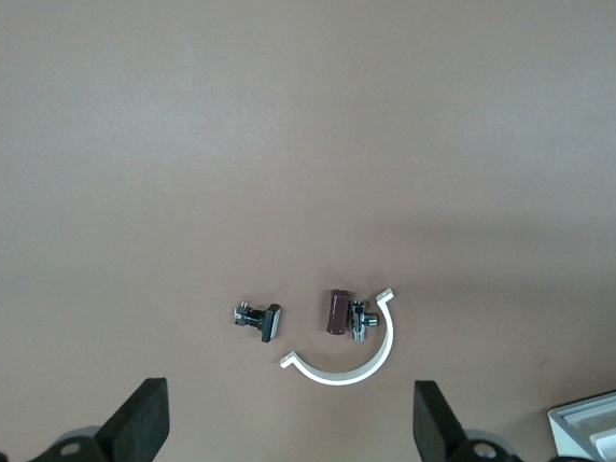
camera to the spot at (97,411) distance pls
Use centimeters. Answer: Around 65.7 centimeters.
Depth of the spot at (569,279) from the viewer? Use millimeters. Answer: That's 605 millimeters.
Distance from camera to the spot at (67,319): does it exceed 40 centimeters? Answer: yes
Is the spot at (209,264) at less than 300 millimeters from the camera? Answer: no
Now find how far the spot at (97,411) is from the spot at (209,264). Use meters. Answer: Approximately 0.308 meters.
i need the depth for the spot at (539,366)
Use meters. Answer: Estimated at 0.627 meters.
